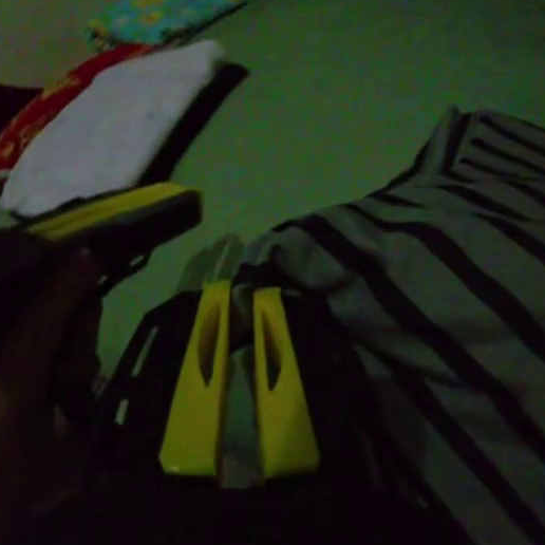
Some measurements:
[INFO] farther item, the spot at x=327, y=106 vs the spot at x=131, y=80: the spot at x=131, y=80
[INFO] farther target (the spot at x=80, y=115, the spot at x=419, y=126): the spot at x=80, y=115
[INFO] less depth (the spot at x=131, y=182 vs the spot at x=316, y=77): the spot at x=131, y=182
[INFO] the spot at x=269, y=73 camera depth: 44 cm
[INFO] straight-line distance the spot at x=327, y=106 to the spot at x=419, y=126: 12 cm
